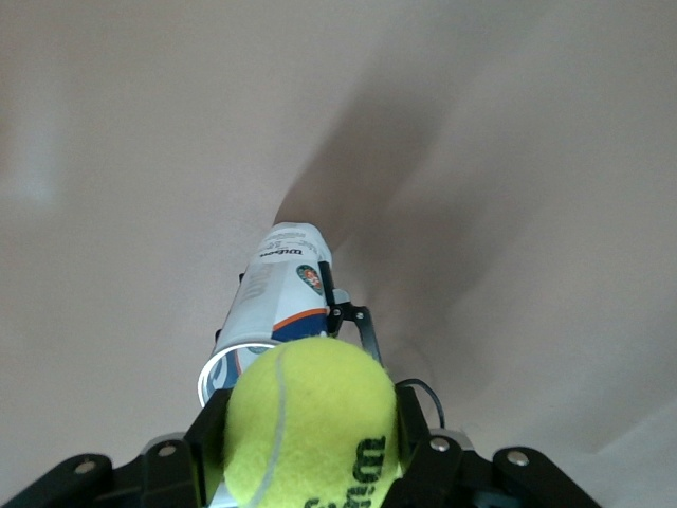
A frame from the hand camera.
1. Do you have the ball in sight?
Yes
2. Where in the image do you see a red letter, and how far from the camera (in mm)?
Not found
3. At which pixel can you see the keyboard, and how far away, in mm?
Not in frame
